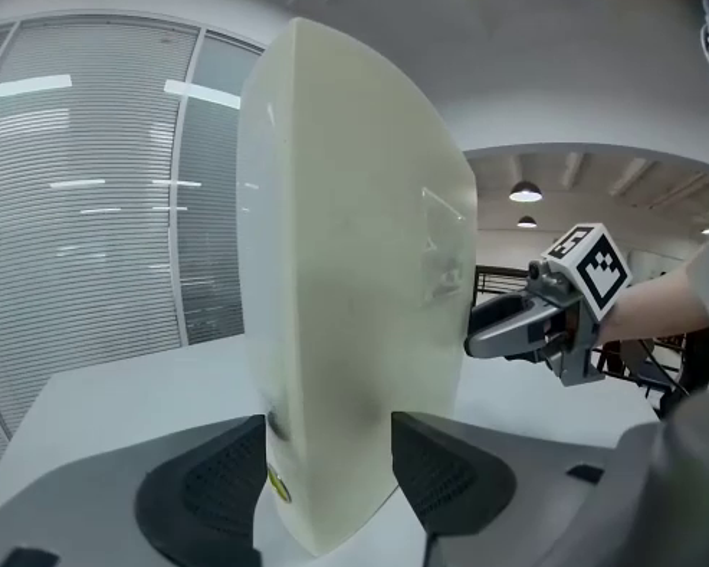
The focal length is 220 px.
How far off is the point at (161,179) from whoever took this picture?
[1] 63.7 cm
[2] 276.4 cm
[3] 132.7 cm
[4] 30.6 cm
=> 1
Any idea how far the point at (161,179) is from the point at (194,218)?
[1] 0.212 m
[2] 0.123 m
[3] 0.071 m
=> 1
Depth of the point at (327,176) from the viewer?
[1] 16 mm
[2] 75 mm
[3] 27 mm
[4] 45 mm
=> 2
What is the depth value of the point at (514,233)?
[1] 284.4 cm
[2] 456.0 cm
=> 2
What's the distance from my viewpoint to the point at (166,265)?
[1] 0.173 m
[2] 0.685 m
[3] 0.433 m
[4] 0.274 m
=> 2
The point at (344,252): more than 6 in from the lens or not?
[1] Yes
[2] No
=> 2
